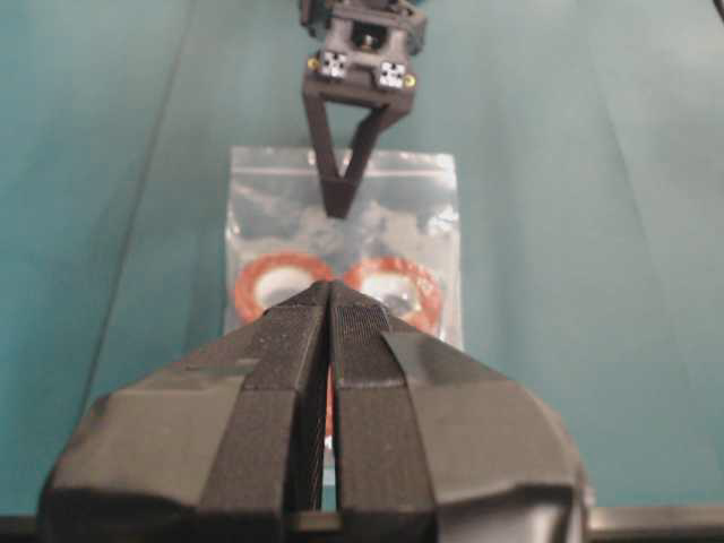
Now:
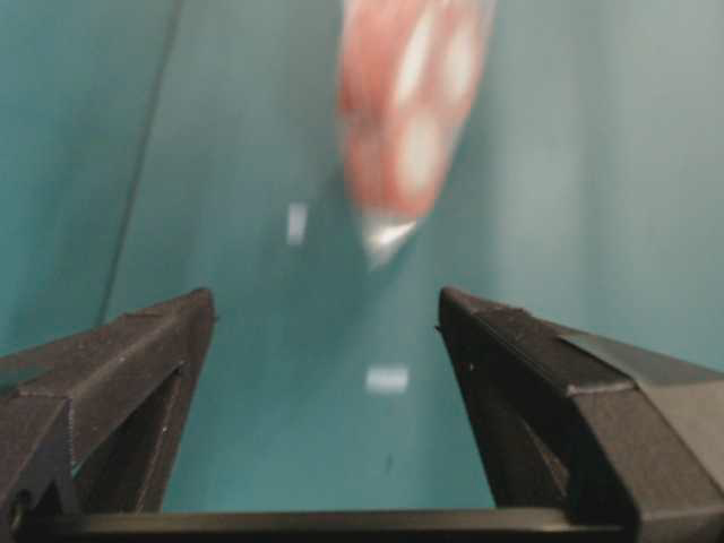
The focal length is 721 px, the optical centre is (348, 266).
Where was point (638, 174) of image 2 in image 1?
[541, 298]
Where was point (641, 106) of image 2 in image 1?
[542, 242]
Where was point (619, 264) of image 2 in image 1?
[527, 373]
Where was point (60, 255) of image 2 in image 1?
[40, 378]
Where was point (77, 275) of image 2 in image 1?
[55, 395]
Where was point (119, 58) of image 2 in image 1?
[98, 209]
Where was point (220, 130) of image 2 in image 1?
[184, 269]
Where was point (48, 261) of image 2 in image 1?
[29, 384]
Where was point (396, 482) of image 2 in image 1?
out of view
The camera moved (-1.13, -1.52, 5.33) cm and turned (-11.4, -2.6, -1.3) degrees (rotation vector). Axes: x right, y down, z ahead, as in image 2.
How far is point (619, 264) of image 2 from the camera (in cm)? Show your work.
Same point in image 1: (527, 373)
Lens distortion: small
Corrected for the turn = (527, 373) rotated by (11.4, 2.6, 1.3) degrees = (559, 234)
Disparity in x = 559 − 619 = -60 px
Pixels from centre = 559 − 348 = 211 px
Depth = (focal length × move right − pixels from centre × move ahead) ÷ disparity = (721 × (-1.13) − 211 × 5.33) ÷ (-60) = (-814.73 − 1124.63) ÷ (-60) = -1939.36 ÷ (-60) = 32.3 cm
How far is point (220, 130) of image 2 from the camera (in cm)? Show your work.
Same point in image 1: (184, 269)
Lens distortion: small
Corrected for the turn = (184, 269) rotated by (11.4, 2.6, 1.3) degrees = (217, 121)
Disparity in y = 121 − 130 = -9 px, too small to triangulate
Depth ≈ 35.7 cm
